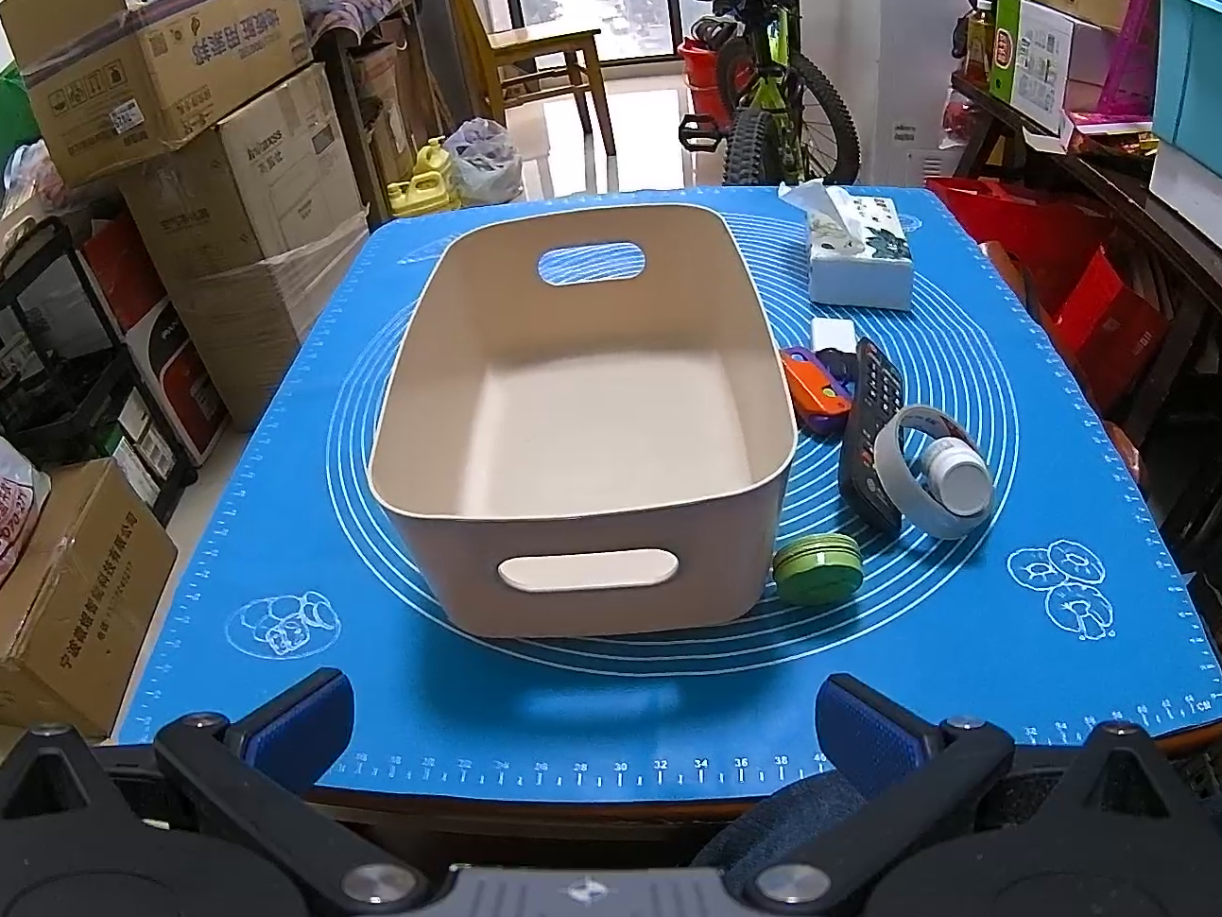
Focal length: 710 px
Question: For someone standing in front of the camera and facing it, is the small white block at (833, 333) to their right or left?
Answer: Left

Question: If you cut the picture in two and binned the half without the small white block at (833, 333), which half, left or right, did you bin?
Answer: Left

